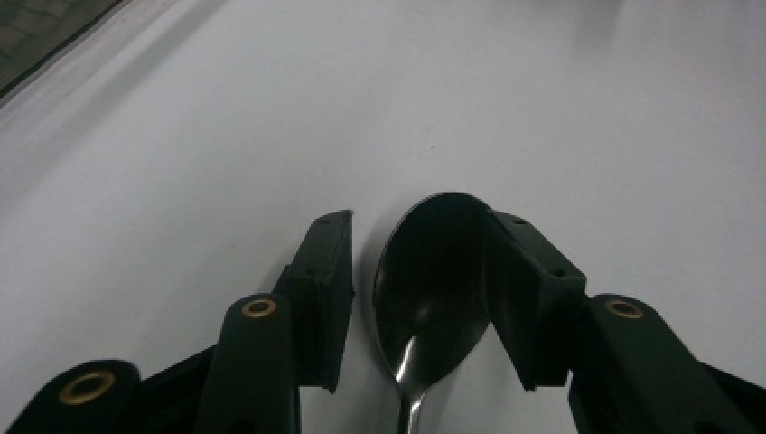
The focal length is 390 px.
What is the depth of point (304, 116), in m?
0.138
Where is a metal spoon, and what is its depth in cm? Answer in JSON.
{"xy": [432, 319], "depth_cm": 8.9}
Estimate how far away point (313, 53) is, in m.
0.152
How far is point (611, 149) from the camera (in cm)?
14.8
